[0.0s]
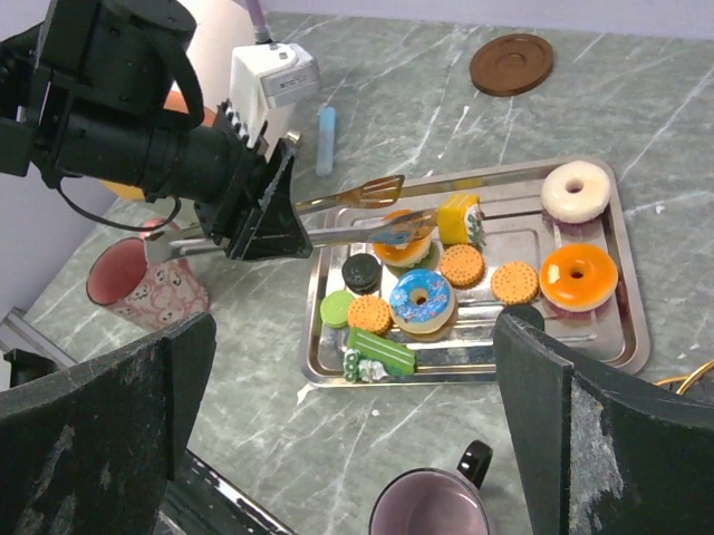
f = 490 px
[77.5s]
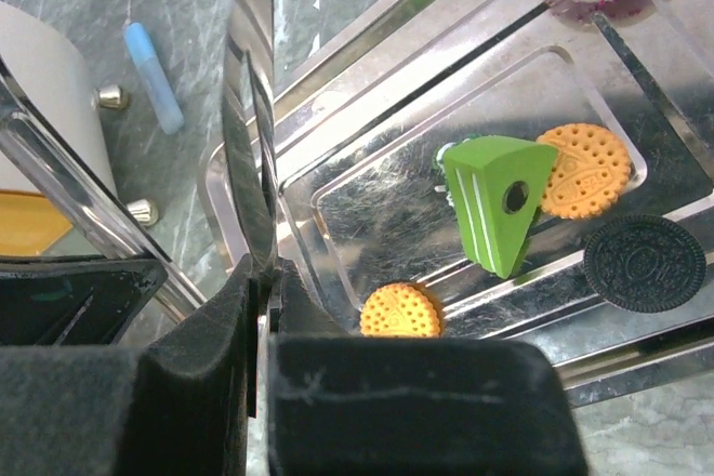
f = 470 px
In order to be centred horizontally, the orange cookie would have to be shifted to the left.
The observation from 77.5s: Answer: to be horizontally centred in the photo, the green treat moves left.
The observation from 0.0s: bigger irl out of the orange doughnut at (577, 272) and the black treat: the orange doughnut
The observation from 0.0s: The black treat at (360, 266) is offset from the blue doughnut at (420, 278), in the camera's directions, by 6 centimetres to the left, 1 centimetre up and 5 centimetres forward.
